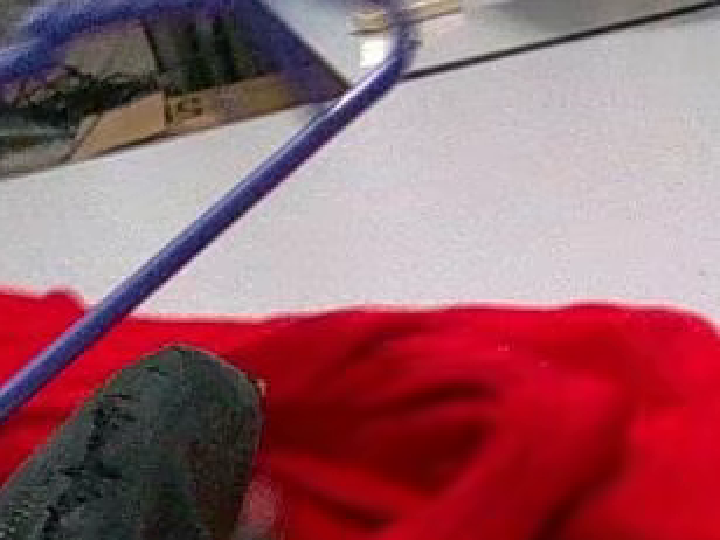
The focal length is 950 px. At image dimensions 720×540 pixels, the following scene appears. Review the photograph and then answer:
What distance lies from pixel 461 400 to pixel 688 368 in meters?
0.07

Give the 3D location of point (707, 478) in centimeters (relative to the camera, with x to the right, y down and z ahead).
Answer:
(8.7, 5.3, 22.6)

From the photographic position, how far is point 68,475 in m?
0.07

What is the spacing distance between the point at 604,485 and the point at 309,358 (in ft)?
0.30

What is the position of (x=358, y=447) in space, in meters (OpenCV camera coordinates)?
(0.000, 0.050, 0.264)

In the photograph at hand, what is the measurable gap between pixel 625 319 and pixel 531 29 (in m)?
0.68

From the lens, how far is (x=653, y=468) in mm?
232

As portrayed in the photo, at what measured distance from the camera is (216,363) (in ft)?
0.32

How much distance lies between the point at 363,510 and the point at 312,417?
0.03 metres

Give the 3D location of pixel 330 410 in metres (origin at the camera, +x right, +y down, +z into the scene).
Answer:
(-0.008, 0.040, 0.267)

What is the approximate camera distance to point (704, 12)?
85.3cm

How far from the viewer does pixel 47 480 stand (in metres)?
0.07

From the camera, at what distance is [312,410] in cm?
27.0

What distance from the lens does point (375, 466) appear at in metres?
0.26

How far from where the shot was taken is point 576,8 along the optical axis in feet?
3.13

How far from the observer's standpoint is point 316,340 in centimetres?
27.3
